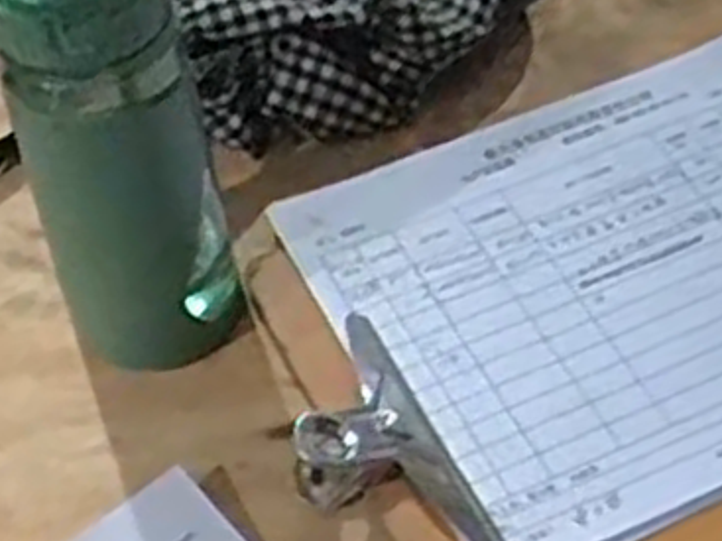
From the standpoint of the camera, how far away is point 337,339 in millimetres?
570

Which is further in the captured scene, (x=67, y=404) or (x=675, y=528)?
(x=67, y=404)

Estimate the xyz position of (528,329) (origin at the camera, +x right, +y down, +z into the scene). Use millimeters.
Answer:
(70, 25, 570)

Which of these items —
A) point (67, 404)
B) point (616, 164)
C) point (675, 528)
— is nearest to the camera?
point (675, 528)

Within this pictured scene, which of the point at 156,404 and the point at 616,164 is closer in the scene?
the point at 156,404

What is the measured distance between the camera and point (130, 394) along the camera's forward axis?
55.6 cm

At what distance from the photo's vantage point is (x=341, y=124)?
639 millimetres

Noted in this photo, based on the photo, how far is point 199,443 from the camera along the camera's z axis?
551 millimetres

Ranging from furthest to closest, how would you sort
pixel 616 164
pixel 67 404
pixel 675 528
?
pixel 616 164, pixel 67 404, pixel 675 528

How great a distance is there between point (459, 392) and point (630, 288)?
9.2cm

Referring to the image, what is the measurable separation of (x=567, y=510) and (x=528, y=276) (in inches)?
4.52

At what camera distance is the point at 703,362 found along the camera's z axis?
557 mm

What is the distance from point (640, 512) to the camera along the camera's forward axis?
51.2 cm

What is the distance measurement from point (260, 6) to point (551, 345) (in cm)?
20.2

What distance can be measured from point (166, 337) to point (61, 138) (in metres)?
0.111

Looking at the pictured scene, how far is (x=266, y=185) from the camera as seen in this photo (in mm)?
631

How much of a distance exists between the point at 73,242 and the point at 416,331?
0.481 feet

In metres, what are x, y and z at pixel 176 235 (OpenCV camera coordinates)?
(-0.070, -0.013, 0.512)

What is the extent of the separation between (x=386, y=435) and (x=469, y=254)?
0.353 feet

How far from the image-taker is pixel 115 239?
1.682 feet

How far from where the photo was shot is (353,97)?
63.7 centimetres

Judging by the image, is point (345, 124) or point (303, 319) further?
point (345, 124)

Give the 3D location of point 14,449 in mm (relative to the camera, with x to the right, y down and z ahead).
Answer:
(-141, 73, 552)
